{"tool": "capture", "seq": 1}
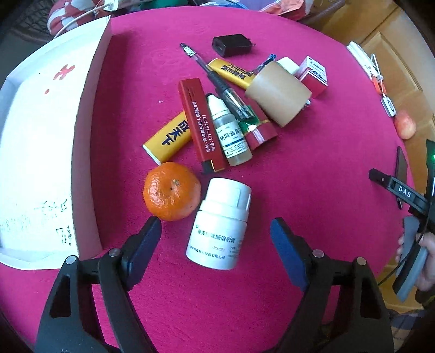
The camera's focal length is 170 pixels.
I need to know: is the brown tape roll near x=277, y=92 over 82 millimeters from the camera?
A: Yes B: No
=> A: Yes
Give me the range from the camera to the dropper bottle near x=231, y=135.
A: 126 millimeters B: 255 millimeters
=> A: 126 millimeters
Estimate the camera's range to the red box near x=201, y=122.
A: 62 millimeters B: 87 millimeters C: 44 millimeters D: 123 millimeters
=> D: 123 millimeters
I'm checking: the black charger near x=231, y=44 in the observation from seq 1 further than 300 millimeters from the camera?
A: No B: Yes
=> A: No
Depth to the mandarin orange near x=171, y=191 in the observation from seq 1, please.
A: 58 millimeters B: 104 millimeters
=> B: 104 millimeters
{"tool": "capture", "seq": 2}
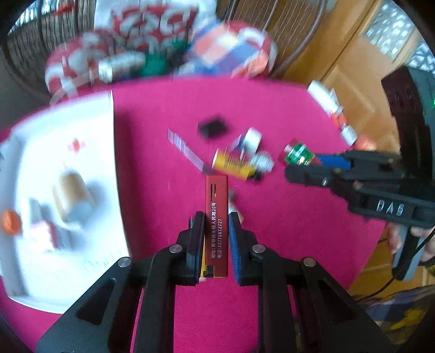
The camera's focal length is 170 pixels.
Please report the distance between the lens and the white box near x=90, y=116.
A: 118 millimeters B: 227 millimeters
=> B: 227 millimeters
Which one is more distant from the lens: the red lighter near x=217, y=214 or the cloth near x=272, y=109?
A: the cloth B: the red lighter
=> A: the cloth
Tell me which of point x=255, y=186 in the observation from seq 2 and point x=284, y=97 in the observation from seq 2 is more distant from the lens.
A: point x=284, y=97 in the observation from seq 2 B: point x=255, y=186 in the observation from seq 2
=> A: point x=284, y=97 in the observation from seq 2
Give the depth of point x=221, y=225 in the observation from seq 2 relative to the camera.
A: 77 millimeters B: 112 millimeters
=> B: 112 millimeters
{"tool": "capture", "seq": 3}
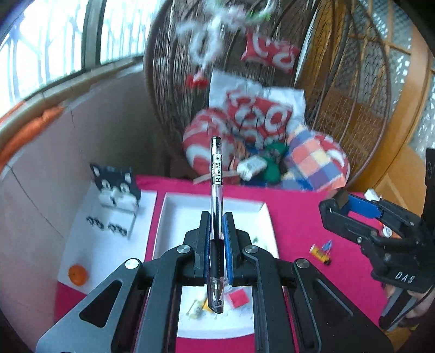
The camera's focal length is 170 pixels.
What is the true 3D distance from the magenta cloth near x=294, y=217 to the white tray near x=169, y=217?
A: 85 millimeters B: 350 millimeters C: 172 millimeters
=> B: 350 millimeters
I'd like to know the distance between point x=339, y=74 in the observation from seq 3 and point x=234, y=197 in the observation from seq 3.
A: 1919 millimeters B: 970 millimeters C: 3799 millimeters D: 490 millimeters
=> B: 970 millimeters
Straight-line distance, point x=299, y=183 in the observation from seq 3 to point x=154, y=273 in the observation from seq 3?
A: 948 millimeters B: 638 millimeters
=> B: 638 millimeters
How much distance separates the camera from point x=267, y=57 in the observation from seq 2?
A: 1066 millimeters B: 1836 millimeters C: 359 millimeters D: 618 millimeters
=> C: 359 millimeters
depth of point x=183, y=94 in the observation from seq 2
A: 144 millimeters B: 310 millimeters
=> B: 310 millimeters
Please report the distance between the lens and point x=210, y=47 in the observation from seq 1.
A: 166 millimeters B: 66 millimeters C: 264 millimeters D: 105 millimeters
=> A: 166 millimeters
